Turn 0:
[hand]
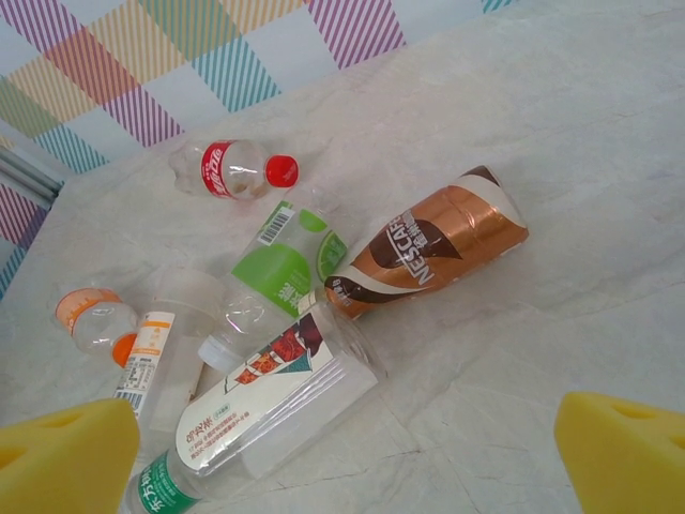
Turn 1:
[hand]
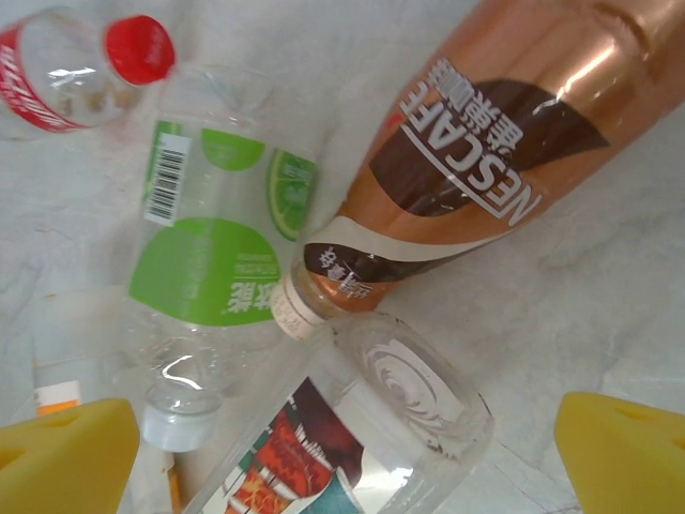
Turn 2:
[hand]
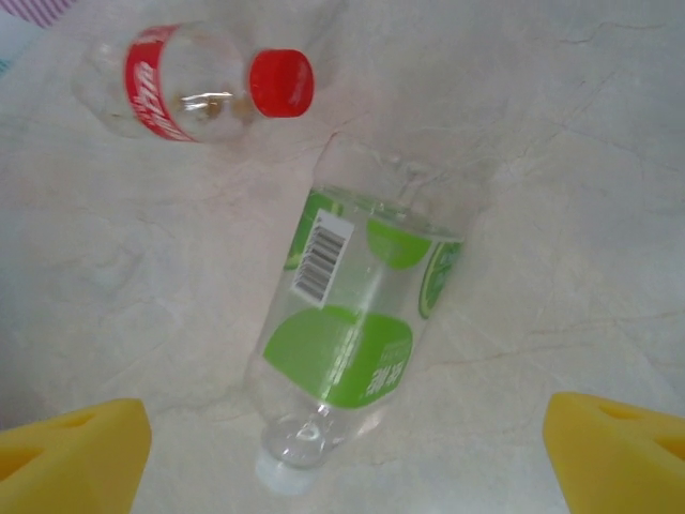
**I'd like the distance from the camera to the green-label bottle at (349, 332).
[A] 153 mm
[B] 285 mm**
[A] 153 mm

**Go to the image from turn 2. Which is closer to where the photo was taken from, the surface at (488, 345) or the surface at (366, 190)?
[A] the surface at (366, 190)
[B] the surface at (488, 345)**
[A] the surface at (366, 190)

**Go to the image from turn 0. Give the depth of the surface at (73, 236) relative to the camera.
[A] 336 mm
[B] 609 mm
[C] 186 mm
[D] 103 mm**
[B] 609 mm

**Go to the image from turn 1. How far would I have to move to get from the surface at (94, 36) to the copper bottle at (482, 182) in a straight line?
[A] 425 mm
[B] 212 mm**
[B] 212 mm

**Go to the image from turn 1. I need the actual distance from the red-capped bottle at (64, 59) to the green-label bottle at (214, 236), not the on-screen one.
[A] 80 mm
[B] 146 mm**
[B] 146 mm

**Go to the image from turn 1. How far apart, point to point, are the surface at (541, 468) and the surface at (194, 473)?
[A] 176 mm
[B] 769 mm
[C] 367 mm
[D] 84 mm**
[A] 176 mm

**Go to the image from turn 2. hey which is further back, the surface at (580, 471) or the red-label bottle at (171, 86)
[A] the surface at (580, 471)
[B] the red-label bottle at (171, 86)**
[B] the red-label bottle at (171, 86)

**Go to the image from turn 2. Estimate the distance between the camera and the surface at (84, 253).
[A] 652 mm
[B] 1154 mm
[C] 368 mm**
[C] 368 mm

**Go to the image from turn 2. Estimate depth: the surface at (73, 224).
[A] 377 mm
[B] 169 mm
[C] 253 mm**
[A] 377 mm

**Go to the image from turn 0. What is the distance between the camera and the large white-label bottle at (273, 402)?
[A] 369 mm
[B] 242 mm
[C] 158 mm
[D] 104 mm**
[B] 242 mm

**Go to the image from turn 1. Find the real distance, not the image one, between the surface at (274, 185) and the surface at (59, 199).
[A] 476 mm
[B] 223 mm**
[B] 223 mm

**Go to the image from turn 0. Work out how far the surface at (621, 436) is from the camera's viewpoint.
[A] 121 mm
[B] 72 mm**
[B] 72 mm

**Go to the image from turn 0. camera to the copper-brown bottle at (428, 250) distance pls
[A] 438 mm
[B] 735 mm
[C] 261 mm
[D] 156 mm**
[C] 261 mm

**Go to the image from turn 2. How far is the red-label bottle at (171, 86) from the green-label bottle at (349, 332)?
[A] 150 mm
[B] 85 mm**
[A] 150 mm

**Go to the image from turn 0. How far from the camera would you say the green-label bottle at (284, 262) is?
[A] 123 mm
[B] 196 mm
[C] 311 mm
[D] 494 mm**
[C] 311 mm

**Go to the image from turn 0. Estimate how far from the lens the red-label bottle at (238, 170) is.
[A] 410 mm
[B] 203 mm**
[A] 410 mm

